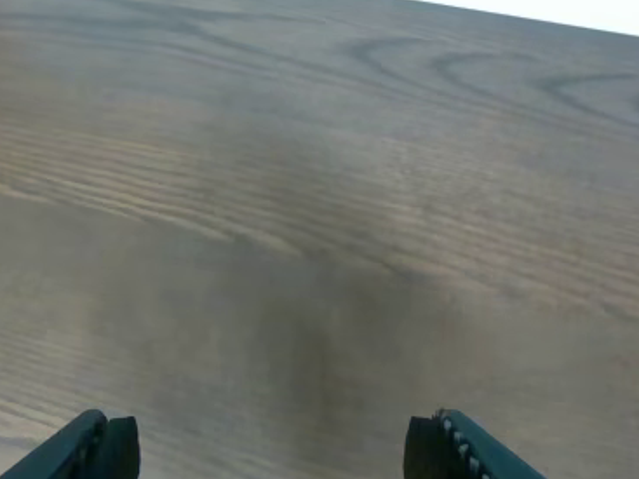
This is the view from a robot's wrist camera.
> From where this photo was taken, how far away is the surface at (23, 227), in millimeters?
About 462 mm.
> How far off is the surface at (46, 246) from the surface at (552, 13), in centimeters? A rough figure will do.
About 57 cm.
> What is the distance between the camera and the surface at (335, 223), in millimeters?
About 489 mm.
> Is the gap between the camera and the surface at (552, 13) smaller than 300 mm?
No.
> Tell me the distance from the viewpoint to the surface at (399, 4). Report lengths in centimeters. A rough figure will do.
About 64 cm.
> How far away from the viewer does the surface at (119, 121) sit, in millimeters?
About 529 mm.
